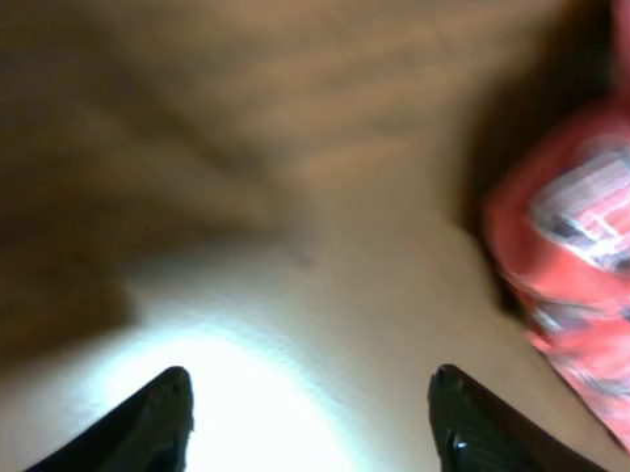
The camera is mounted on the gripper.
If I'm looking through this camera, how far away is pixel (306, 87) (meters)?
Maybe 0.128 m.
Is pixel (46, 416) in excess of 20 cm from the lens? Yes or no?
no
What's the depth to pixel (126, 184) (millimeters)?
It's about 106 mm away.
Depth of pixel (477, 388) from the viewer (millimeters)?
Approximately 79 mm.
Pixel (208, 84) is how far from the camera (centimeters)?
Maybe 11.3 cm.
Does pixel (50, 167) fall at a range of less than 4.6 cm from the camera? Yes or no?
no
